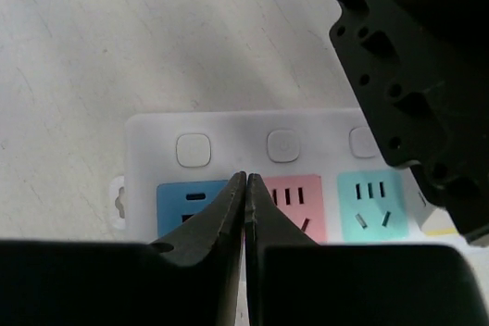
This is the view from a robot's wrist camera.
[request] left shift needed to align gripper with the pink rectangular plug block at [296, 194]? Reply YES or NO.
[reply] NO
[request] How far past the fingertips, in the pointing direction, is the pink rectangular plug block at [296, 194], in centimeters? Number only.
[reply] 0.8
